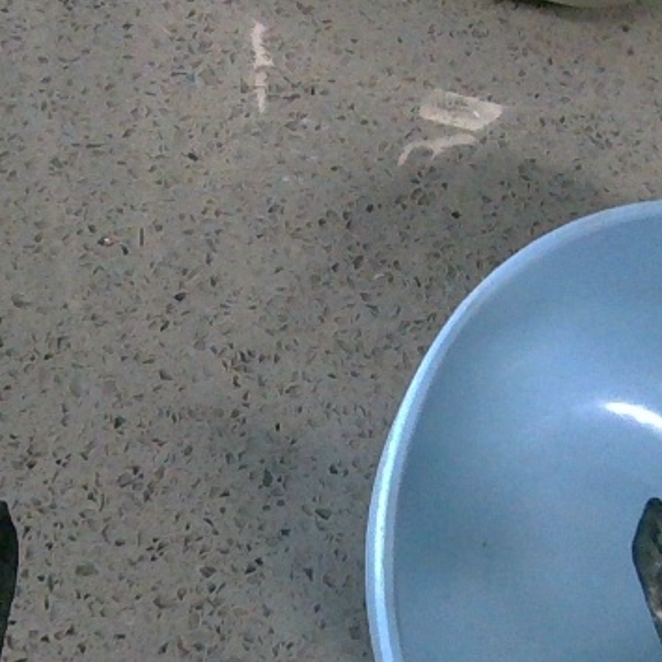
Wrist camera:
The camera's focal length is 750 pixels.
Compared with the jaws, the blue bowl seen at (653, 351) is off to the right.
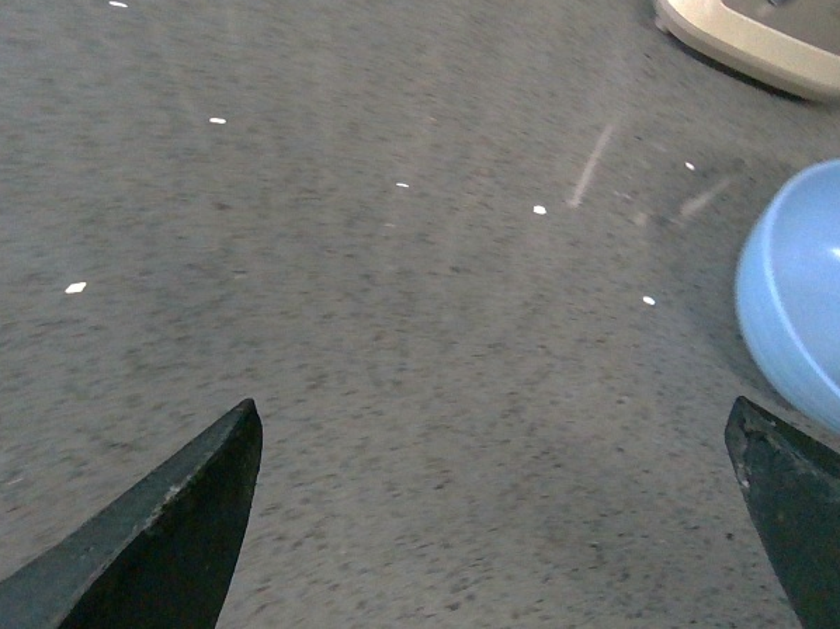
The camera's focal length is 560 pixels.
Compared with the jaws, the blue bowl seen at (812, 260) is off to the right.
